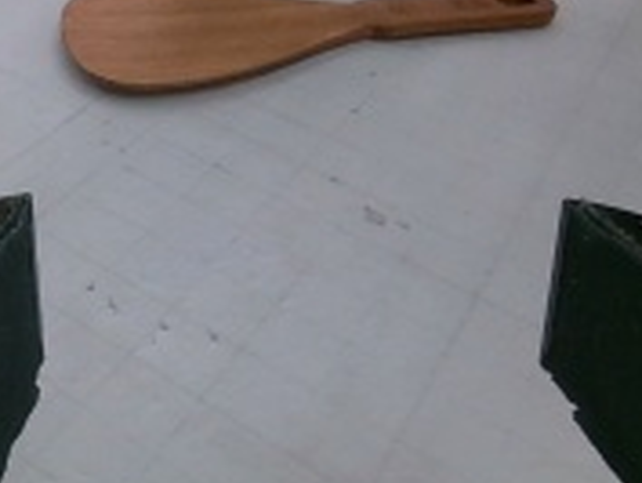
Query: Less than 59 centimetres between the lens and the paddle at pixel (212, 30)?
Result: Yes.
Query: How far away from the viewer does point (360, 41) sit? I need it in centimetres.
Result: 34.0 centimetres.
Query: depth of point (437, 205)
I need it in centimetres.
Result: 27.5 centimetres.
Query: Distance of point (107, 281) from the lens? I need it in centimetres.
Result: 22.7 centimetres.
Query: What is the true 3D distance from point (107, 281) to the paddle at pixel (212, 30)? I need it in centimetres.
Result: 13.3 centimetres.
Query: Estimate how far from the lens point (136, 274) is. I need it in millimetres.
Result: 231 millimetres.
